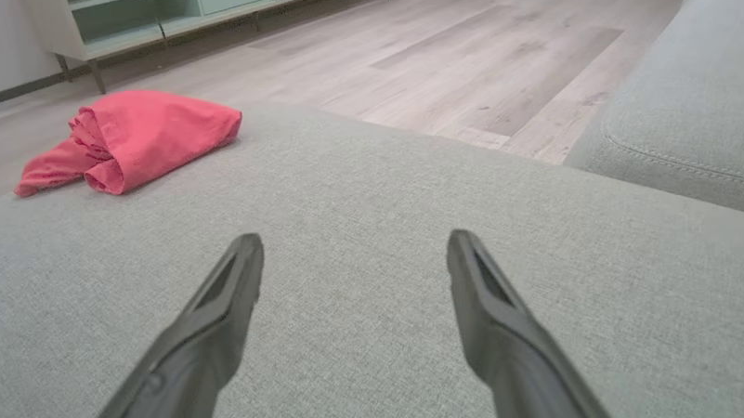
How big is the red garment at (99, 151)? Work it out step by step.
Actual span ≈ 19.8 cm
Opposite edges: (15, 191), (206, 101)
Span in the image = √((206 - 15)² + (191 - 101)²) = 211 px
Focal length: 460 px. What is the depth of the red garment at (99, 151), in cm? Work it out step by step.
Depth = focal length × actual span / span in the image = 460 × 19.8 / 211 = 43.2 cm
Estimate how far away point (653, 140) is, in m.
0.478
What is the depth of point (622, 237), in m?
0.289
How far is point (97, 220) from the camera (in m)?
0.368
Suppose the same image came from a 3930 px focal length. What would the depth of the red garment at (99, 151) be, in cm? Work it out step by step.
Depth = focal length × actual span / span in the image = 3930 × 19.8 / 211 = 368.8 cm
